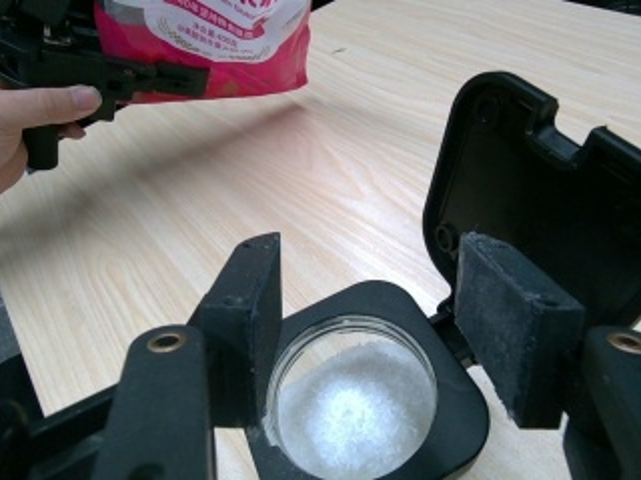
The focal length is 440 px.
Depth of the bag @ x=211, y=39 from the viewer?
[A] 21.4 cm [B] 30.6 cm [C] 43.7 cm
B
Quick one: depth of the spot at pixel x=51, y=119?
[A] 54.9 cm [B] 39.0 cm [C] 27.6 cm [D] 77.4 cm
C
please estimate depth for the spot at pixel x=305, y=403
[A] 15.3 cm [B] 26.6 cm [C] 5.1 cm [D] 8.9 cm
A
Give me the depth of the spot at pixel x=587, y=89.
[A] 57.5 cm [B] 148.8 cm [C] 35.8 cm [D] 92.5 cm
C
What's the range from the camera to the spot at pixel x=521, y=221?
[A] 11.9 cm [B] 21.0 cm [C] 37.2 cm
A
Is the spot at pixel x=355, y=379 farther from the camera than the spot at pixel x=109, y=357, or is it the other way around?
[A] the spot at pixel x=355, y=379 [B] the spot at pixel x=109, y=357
B
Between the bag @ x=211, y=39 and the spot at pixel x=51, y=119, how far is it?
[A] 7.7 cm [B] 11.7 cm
B
